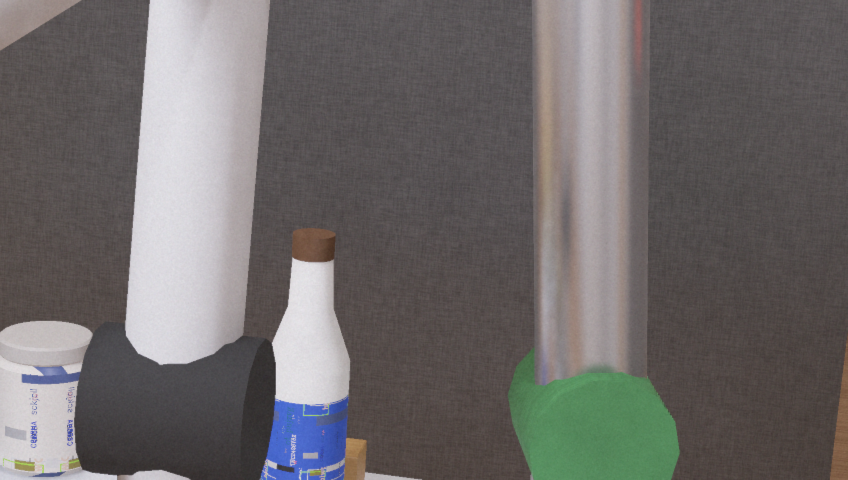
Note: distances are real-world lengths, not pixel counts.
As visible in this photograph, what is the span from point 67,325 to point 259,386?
1.524ft

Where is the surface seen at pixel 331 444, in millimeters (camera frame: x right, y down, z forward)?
(-66, 145, 1368)

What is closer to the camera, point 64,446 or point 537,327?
point 537,327

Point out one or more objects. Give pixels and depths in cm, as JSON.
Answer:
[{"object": "jar", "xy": [40, 396], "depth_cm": 147.1}]

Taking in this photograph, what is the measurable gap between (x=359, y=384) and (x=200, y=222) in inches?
33.52

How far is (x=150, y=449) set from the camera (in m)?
1.076

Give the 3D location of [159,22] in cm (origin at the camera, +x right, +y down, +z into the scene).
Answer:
(-14.7, -12.1, 107.3)

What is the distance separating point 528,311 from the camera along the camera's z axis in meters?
1.855

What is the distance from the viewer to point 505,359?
1871 millimetres

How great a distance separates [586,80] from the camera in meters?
1.221

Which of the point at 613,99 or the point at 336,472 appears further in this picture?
the point at 336,472

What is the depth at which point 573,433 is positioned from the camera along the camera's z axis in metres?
1.264

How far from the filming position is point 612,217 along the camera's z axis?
1.246 meters

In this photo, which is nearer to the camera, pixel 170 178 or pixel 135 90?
pixel 170 178

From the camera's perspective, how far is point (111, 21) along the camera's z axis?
1866 millimetres

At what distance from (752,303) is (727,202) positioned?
0.100 m

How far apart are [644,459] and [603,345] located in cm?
8.1

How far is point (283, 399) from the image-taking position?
1356mm
